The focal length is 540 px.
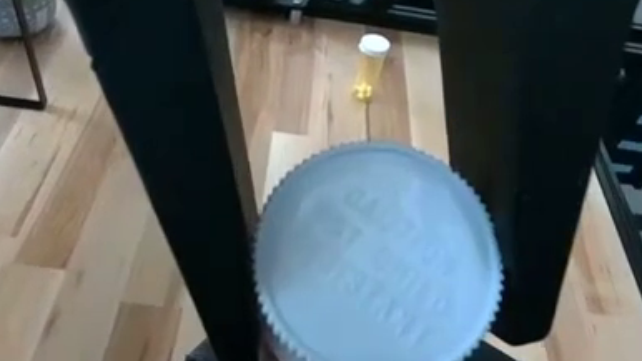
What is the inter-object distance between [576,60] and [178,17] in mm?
41

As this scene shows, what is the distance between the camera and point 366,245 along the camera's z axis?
0.216 feet

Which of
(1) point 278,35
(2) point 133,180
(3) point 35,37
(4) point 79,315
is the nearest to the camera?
(4) point 79,315

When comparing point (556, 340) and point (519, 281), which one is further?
point (556, 340)

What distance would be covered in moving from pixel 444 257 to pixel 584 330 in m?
0.41

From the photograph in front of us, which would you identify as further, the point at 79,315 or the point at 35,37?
the point at 35,37

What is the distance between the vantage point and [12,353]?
325 millimetres

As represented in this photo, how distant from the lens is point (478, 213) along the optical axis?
0.218 ft

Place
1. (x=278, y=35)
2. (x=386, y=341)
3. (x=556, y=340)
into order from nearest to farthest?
(x=386, y=341)
(x=556, y=340)
(x=278, y=35)

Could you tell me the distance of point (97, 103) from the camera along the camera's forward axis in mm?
490

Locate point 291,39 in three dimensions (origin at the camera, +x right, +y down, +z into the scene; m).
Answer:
(-0.033, -0.154, 0.606)

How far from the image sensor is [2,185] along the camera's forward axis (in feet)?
1.35

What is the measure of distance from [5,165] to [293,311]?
44.2 cm

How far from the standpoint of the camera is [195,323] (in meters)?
0.36

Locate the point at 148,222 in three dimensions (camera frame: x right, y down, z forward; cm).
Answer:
(-13.4, 3.2, 41.1)

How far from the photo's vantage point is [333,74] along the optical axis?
0.57m

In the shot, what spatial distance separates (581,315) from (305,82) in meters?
0.33

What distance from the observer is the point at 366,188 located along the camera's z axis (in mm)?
68

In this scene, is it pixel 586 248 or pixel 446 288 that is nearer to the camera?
pixel 446 288

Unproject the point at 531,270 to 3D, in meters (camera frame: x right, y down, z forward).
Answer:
(0.025, 0.011, 0.065)

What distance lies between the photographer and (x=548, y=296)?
0.07 meters

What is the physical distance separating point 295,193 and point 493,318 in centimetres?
2.8
